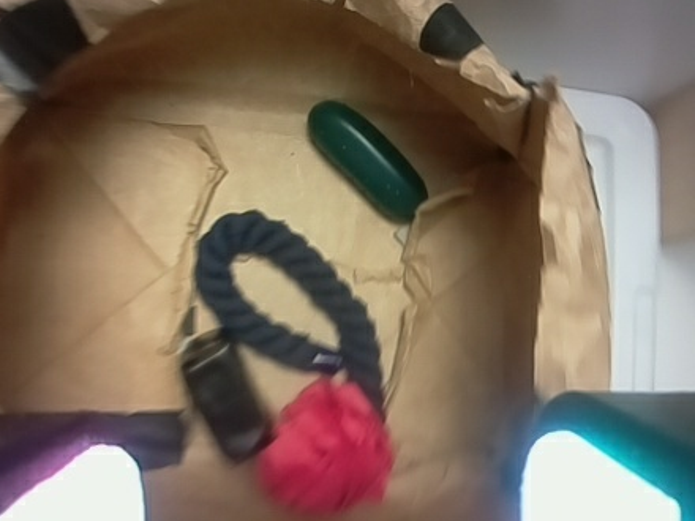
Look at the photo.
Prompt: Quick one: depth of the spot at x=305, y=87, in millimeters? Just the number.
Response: 259

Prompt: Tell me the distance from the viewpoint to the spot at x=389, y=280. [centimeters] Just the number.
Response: 26.1

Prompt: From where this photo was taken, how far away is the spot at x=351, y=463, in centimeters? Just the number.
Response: 20.2

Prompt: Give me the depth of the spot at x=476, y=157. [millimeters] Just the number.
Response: 269

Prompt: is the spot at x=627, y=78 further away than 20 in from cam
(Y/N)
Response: N

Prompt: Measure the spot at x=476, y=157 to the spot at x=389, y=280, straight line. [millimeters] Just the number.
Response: 77

